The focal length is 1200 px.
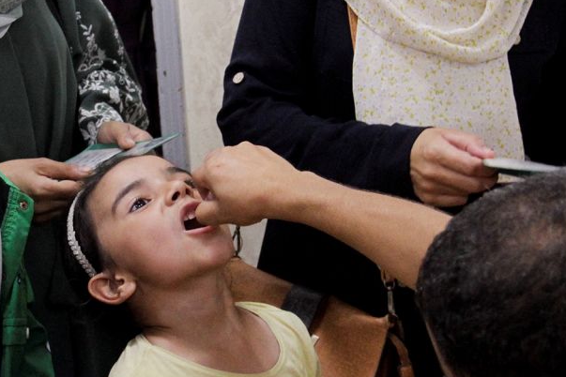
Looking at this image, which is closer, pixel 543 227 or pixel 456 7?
pixel 543 227

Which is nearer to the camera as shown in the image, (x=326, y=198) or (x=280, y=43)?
(x=326, y=198)

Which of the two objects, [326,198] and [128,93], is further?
[128,93]

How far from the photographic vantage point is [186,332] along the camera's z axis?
6.46 ft

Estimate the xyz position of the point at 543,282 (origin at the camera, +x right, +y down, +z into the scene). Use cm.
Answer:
(23, 8, 111)

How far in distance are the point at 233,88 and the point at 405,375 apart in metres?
0.59

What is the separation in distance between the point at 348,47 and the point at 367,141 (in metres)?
0.22

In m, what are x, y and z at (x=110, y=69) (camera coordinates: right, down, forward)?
(-0.35, -0.24, 2.39)

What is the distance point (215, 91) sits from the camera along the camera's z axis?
3.05 m

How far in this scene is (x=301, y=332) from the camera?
205 cm

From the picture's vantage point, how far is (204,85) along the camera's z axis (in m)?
3.06

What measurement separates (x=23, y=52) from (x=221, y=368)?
2.38 ft

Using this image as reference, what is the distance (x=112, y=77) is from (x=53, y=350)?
0.54 m

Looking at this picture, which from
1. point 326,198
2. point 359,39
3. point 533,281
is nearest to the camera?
point 533,281

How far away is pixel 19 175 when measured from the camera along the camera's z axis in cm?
207

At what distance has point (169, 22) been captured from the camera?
307cm

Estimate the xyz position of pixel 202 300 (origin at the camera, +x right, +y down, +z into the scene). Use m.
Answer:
(-0.13, 0.18, 1.98)

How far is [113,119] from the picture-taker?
2275 millimetres

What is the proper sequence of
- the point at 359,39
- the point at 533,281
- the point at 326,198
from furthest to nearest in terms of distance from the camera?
1. the point at 359,39
2. the point at 326,198
3. the point at 533,281

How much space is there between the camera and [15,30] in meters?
2.23

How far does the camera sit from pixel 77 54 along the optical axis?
7.78ft

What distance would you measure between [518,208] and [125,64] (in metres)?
1.40

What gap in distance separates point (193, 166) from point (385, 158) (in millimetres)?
1236
